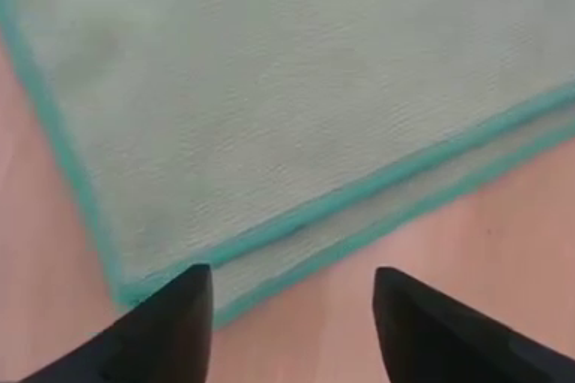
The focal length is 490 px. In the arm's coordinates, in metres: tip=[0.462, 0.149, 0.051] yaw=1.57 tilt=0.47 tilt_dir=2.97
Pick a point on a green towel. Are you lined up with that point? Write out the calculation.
Green towel: at (285, 92)
Spot straight below the gripper: (257, 288)
Gap right in the picture ≈ 0.011 m
Gap up in the picture ≈ 0.074 m
Picture right, in the arm's axes = (cos(yaw), sin(yaw)) = (cos(1.57), sin(1.57)) = (0.001, 1.000)
Picture up, in the arm's axes = (-sin(yaw), cos(yaw)) = (-1.000, 0.001)
Move = gap right × picture right + gap up × picture up = 0.011 × (0.001, 1.000) + 0.074 × (-1.000, 0.001) = (-0.074, 0.011) m
Target = tip + move = (0.462, 0.149) + (-0.074, 0.011) = (0.388, 0.160) m
Distance to move = √((-0.074)² + 0.011²) = 0.075 m
Lined up (within 0.02 m)? 0.075 ≥ 0.02, so no
